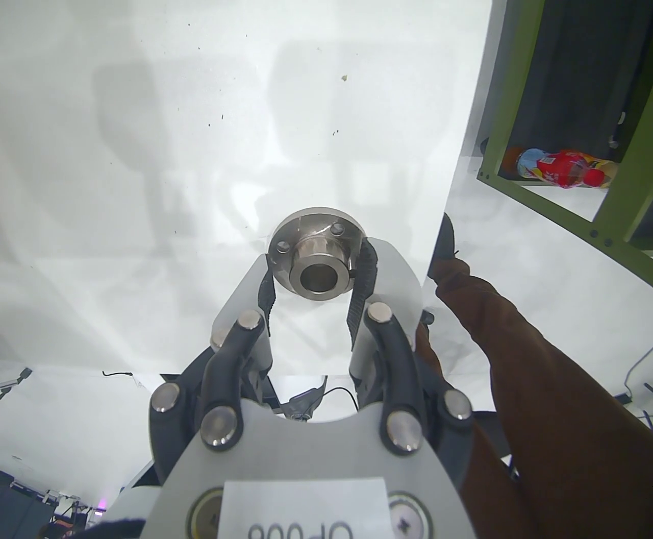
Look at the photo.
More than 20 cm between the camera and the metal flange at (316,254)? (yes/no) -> No.
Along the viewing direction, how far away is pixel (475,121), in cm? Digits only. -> 62.7
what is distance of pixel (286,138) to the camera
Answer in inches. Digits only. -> 4.2
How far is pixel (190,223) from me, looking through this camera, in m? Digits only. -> 0.132
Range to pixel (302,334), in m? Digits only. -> 0.179
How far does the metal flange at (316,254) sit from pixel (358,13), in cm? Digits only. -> 9.3
